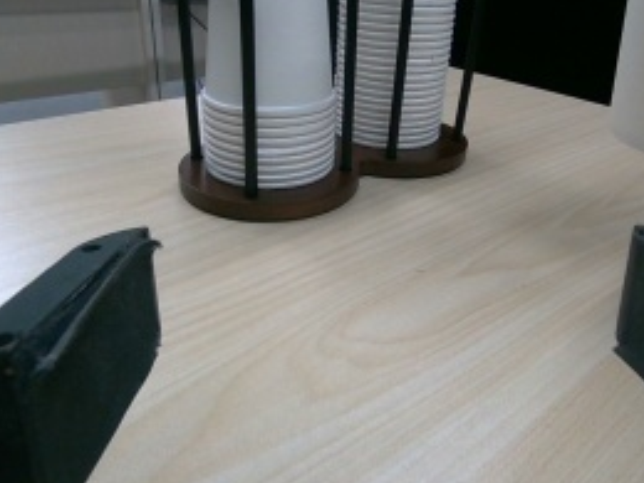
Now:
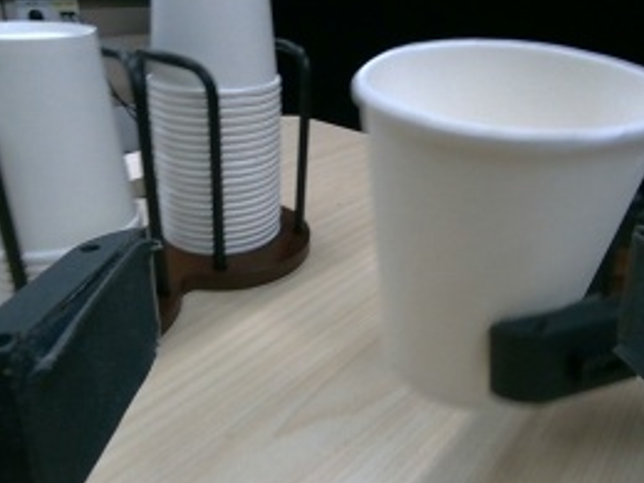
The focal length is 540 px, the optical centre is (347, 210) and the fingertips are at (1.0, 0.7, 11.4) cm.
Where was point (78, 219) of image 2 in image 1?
[297, 84]
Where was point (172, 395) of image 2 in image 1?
[364, 242]
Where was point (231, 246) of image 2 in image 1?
[402, 141]
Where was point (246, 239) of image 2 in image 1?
[414, 136]
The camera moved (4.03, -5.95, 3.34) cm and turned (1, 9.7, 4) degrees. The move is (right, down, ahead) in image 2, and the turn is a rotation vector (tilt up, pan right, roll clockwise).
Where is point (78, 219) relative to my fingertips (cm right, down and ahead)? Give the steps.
In image 1: (297, 84)
Lens distortion: small
Without the rotation = (297, 84) rotated by (-1, -9.7, -4) degrees = (194, 97)
Shift in y = 97 - 219 = -122 px
Pixels from centre = 97 - 210 = -113 px
Depth = (focal length * move down - pixels from centre * move ahead) / shift = (540 * (-5.95) - (-113) * 3.34) / (-122) = (-3213 - (-377.42)) / (-122) = -2835.58 / (-122) = 23.2 cm
Right of the camera = (x - centre x) * depth / focal length = (78 - 347) * 23.2 / 540 = -11.6 cm
Down from the camera = (y - centre y) * depth / focal length = (219 - 210) * 23.2 / 540 = 0.4 cm
From the fingertips = (right, down, depth) - fingertips = (-11.6, 0.4, 23.2) - (1.0, 0.7, 11.4) = (-12.6, -0.3, 11.8) cm
Between the fingers? no
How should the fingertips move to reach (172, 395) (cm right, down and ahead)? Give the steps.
In image 1: (364, 242)
Lens distortion: small
Without the rotation = (364, 242) rotated by (-1, -9.7, -4) degrees = (275, 254)
Shift in y = 254 - 395 = -141 px
Pixels from centre = 254 - 210 = 44 px
Depth = (focal length * move down - pixels from centre * move ahead) / shift = (540 * (-5.95) - 44 * 3.34) / (-141) = (-3213 - 146.96) / (-141) = -3359.96 / (-141) = 23.8 cm
Right of the camera = (x - centre x) * depth / focal length = (172 - 347) * 23.8 / 540 = -7.7 cm
Down from the camera = (y - centre y) * depth / focal length = (395 - 210) * 23.8 / 540 = 8.2 cm
From the fingertips = (right, down, depth) - fingertips = (-7.7, 8.2, 23.8) - (1.0, 0.7, 11.4) = (-8.7, 7.5, 12.4) cm
Between the fingers? no
